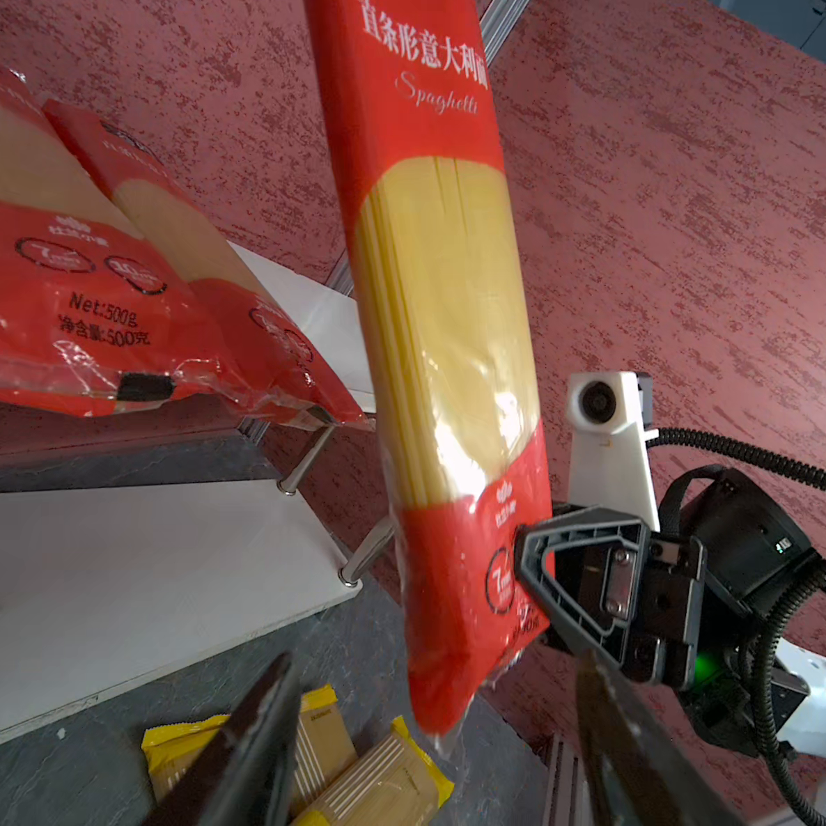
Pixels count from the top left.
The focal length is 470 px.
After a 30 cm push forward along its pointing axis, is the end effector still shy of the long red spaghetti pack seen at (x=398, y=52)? No.
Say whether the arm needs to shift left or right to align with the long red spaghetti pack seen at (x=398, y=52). left
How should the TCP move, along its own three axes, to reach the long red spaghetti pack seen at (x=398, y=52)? Left: 1.1 cm, up: 11.5 cm, forward: 12.2 cm.
